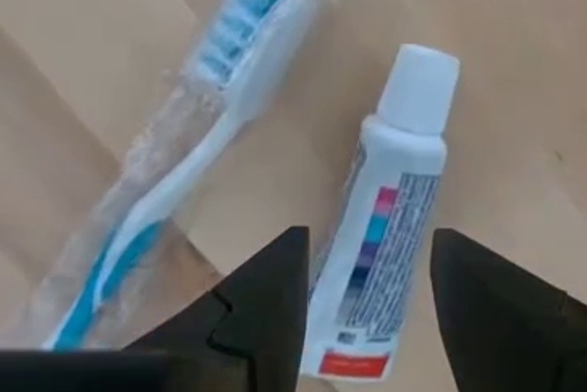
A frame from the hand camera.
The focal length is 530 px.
- What's the sideways correction so the jaws line up with the wrapped toothbrush seen at (x=181, y=187)? Reply in plain English.
- 5.1 cm to the left to line up with the wrapped toothbrush seen at (x=181, y=187).
- how far left or right do the fingers have to go to be in line with the small white tube seen at (x=387, y=219)
Reply in plain English.
- It's 0.3 cm to the right.
- Along the gripper's pointing direction, would the small white tube seen at (x=387, y=219) lie beyond a 1 cm advance? (yes/no)
- Yes
- How far ahead of the fingertips is the wrapped toothbrush seen at (x=181, y=187), measured along the gripper's pointing direction? Reply in plain English.
- The wrapped toothbrush seen at (x=181, y=187): 3.2 cm.
